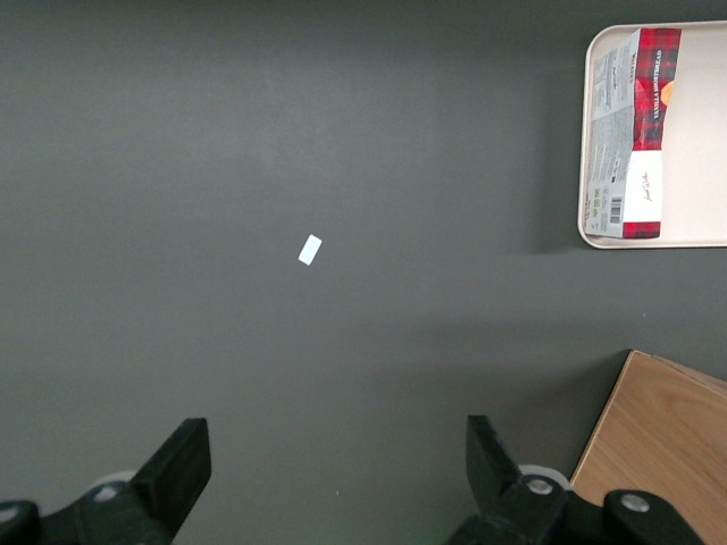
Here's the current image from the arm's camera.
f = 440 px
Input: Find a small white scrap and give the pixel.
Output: [309, 250]
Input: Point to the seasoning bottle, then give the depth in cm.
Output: I can't see the seasoning bottle here.
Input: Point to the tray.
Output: [692, 241]
